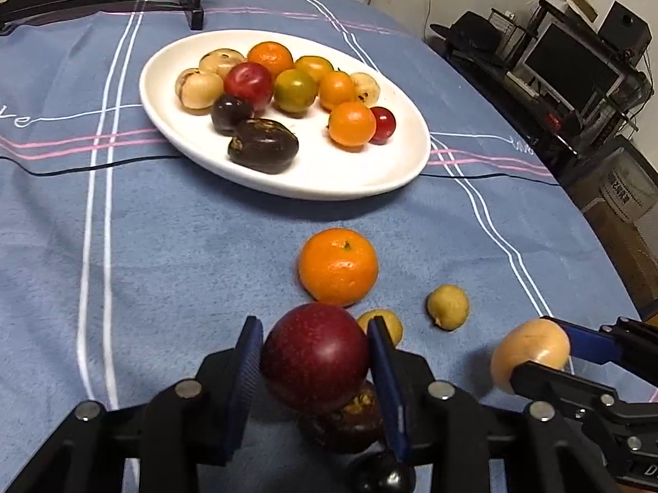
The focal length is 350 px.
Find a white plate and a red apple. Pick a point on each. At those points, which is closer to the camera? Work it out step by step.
White plate: at (324, 170), depth ≈ 25.9 cm
Red apple: at (314, 360), depth ≈ 10.2 cm
Comparison: 10.2 < 25.9
Answer: red apple
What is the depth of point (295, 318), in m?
0.11
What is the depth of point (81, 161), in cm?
20.2
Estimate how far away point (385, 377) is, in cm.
8.7
